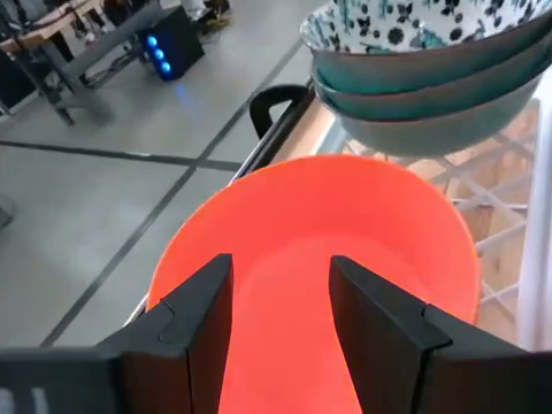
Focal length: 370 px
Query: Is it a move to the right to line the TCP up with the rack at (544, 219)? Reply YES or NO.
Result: YES.
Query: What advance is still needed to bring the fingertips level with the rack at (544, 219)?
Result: 6.1 cm.
